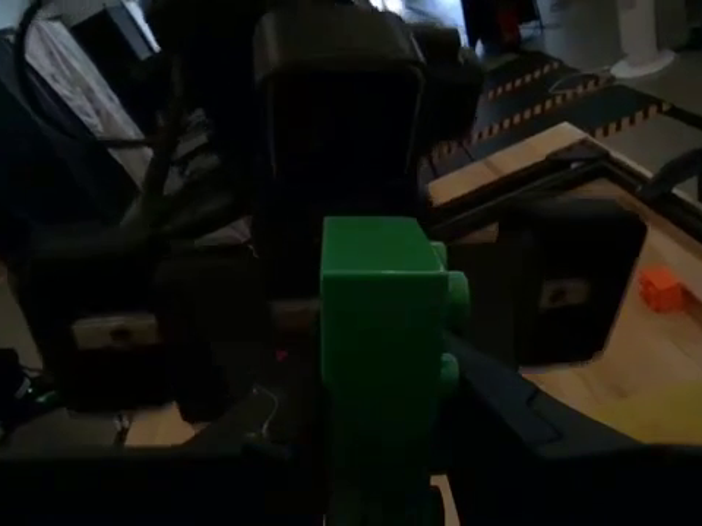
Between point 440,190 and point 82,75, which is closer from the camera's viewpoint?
point 440,190

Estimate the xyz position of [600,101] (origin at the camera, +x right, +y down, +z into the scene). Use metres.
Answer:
(1.266, -0.821, 2.437)

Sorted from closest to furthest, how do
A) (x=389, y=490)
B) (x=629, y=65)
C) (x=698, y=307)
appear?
1. (x=389, y=490)
2. (x=698, y=307)
3. (x=629, y=65)

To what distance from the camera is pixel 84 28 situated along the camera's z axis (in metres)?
4.022

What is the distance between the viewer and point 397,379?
0.262ft

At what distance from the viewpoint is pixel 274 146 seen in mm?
136

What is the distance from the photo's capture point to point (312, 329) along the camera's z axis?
0.497 feet

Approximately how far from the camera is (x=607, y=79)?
2573mm

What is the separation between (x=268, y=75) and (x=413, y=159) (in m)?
0.051

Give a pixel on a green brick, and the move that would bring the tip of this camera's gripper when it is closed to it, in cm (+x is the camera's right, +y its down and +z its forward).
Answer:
[382, 364], offset (-0.3, -0.2, -3.0)

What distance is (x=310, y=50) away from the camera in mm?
123

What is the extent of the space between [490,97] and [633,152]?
1231 millimetres

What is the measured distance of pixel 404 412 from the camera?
8.2cm

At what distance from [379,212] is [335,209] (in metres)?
0.015

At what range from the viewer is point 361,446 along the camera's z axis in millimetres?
84

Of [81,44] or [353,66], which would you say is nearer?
[353,66]

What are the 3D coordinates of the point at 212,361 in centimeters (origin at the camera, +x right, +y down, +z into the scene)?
(-3.8, 2.7, 12.8)

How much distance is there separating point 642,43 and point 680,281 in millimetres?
2554
